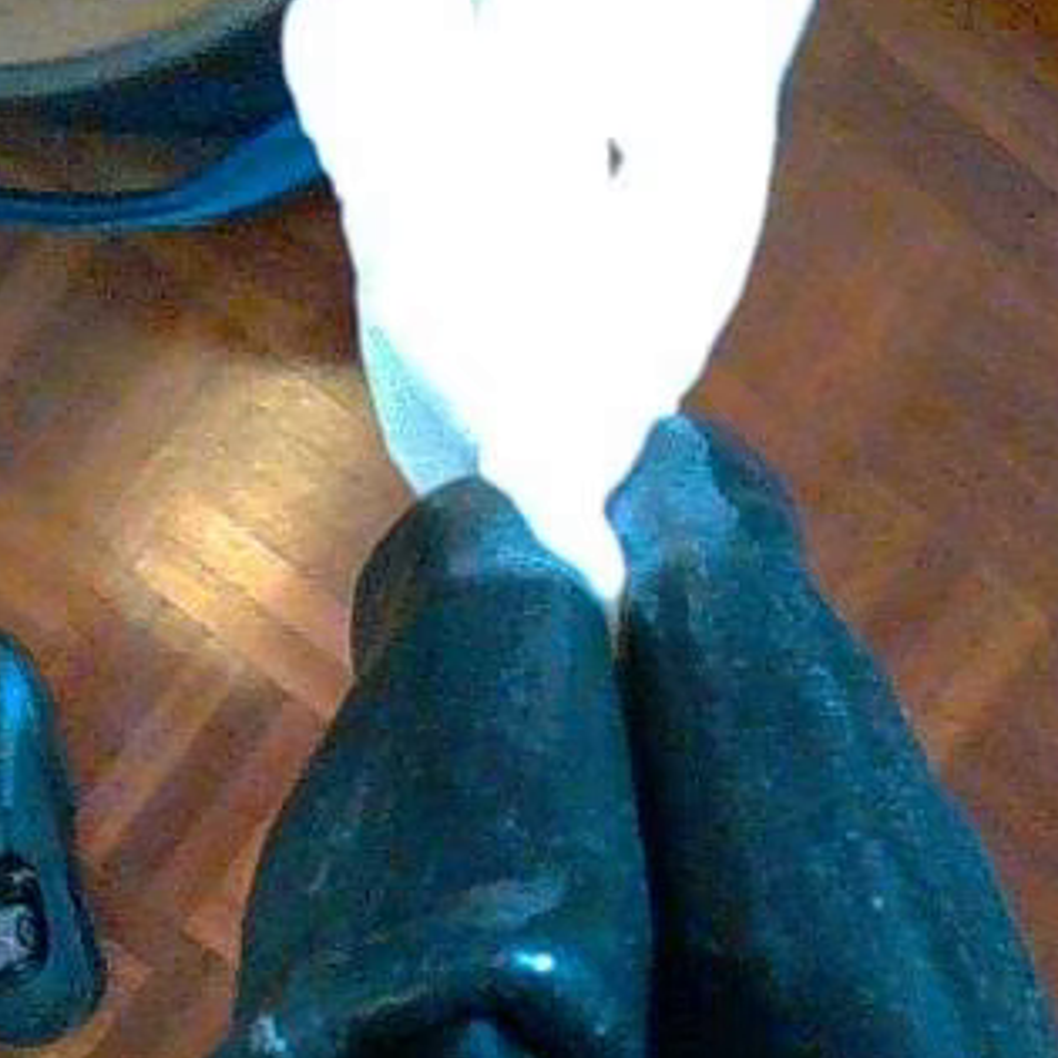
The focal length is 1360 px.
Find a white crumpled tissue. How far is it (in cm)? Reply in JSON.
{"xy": [555, 122], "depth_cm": 9.5}
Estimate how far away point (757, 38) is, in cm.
10.0
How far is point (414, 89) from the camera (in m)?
0.093
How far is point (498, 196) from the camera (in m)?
0.092
